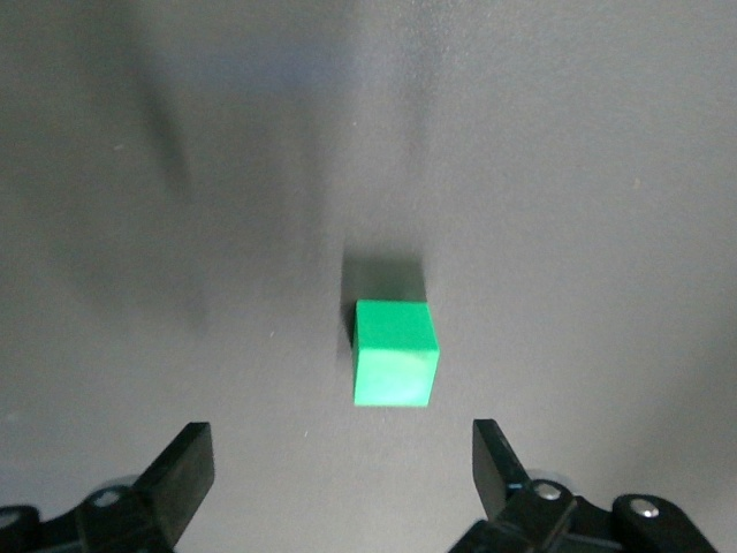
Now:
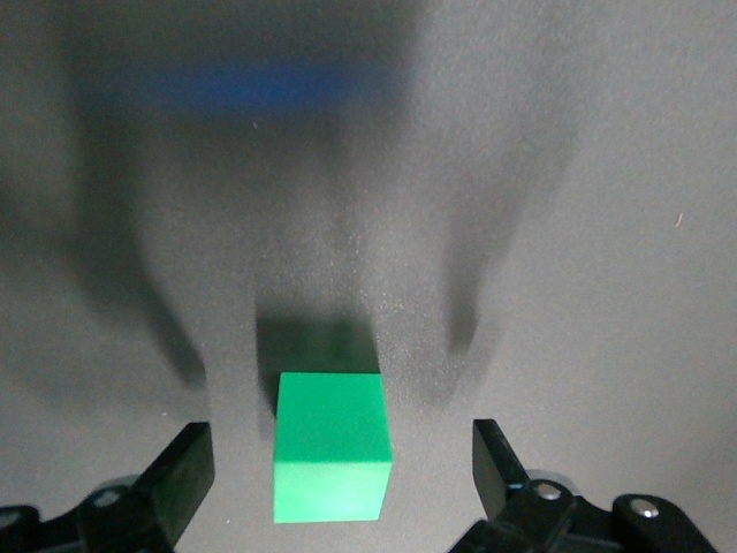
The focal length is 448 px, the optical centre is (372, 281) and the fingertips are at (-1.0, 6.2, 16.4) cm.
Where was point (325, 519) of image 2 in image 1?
[390, 403]
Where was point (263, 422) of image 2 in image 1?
[340, 344]
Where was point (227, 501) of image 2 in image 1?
[307, 415]
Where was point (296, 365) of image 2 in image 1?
[368, 295]
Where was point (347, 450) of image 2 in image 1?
[407, 344]
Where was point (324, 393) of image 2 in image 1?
[388, 313]
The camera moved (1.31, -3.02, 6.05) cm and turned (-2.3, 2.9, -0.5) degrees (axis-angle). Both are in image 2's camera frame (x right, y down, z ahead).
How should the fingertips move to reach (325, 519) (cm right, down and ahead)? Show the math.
In image 1: (390, 403)
Lens distortion: small
With the camera's turn undone = (390, 403) rotated by (2.3, -2.9, 0.5) degrees = (366, 384)
Parallax in y = 384 - 519 = -135 px
Pixels from centre = 384 - 281 = 103 px
Depth = (focal length * move down - pixels from centre * move ahead) / parallax = (448 * (-3.02) - 103 * 6.05) / (-135) = (-1352.96 - 623.15) / (-135) = -1976.11 / (-135) = 14.6 cm
Right of the camera = (x - centre x) * depth / focal length = (325 - 372) * 14.6 / 448 = -1.5 cm
Down from the camera = (y - centre y) * depth / focal length = (519 - 281) * 14.6 / 448 = 7.8 cm
From the fingertips = (right, down, depth) - fingertips = (-1.5, 7.8, 14.6) - (-1.0, 6.2, 16.4) = (-0.5, 1.6, -1.8) cm
Between the fingers? maybe
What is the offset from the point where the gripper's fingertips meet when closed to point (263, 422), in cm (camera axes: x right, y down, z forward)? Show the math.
In image 1: (340, 344)
Lens distortion: small
With the camera's turn undone = (340, 344) rotated by (2.3, -2.9, 0.5) degrees = (317, 326)
Parallax in y = 326 - 422 = -96 px
Pixels from centre = 326 - 281 = 45 px
Depth = (focal length * move down - pixels from centre * move ahead) / parallax = (448 * (-3.02) - 45 * 6.05) / (-96) = (-1352.96 - 272.25) / (-96) = -1625.21 / (-96) = 16.9 cm
Right of the camera = (x - centre x) * depth / focal length = (263 - 372) * 16.9 / 448 = -4.1 cm
Down from the camera = (y - centre y) * depth / focal length = (422 - 281) * 16.9 / 448 = 5.3 cm
From the fingertips = (right, down, depth) - fingertips = (-4.1, 5.3, 16.9) - (-1.0, 6.2, 16.4) = (-3.1, -0.9, 0.5) cm
Between the fingers? maybe
